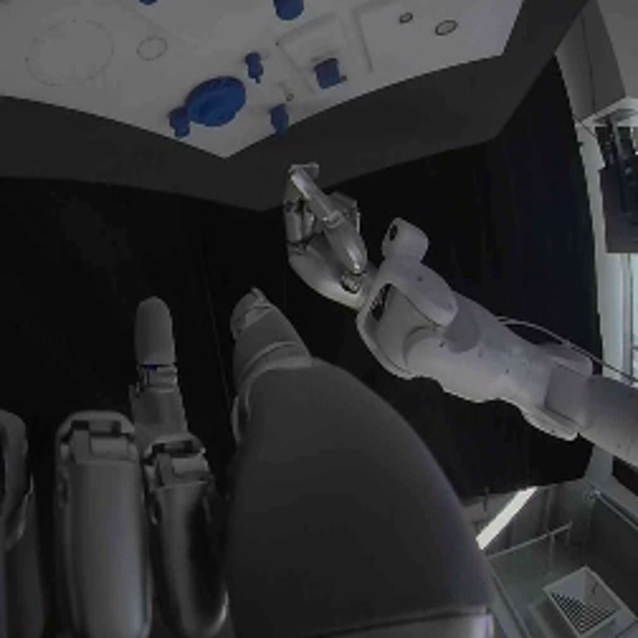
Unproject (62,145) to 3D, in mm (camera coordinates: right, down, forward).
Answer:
(-245, -154, 264)

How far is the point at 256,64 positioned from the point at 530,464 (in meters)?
1.684

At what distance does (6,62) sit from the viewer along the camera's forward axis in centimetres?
13.9

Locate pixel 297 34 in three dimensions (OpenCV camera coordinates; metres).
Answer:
(-0.007, -0.195, 0.261)

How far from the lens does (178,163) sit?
17.15 inches

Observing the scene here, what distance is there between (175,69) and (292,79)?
0.129 m

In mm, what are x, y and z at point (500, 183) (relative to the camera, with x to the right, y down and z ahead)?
(749, -451, 1314)

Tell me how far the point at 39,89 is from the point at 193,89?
141mm

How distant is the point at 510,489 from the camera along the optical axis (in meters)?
1.401

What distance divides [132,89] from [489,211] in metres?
1.367

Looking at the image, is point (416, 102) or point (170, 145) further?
point (416, 102)

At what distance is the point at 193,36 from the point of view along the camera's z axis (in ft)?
0.729

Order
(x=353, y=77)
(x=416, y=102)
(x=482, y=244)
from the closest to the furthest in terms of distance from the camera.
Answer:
(x=353, y=77) < (x=416, y=102) < (x=482, y=244)

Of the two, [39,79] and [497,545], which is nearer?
[39,79]

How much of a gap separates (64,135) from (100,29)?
0.131 meters

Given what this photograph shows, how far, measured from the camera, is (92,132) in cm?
27.4

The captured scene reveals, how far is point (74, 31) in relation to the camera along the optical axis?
0.517 feet

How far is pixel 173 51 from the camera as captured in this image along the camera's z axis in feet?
0.747

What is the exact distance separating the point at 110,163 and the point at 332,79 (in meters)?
0.264

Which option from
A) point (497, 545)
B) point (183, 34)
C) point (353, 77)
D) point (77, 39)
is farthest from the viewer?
point (497, 545)

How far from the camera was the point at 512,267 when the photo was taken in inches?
51.76

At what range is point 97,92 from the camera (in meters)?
0.224

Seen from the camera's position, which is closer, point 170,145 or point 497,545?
point 170,145
